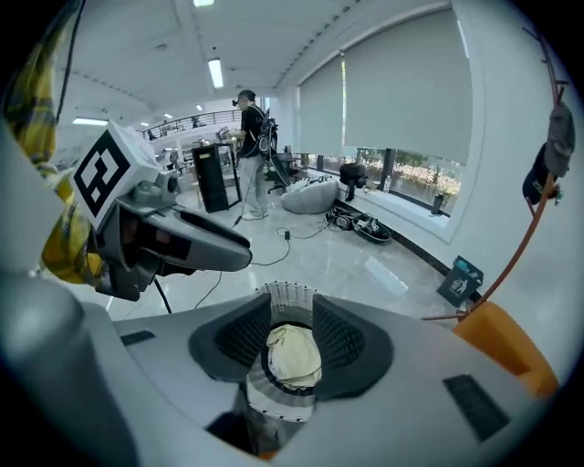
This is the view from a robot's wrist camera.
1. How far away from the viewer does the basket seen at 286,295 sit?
51 centimeters
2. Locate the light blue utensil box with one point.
This photo doesn't show any light blue utensil box.
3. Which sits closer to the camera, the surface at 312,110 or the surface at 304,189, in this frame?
the surface at 304,189
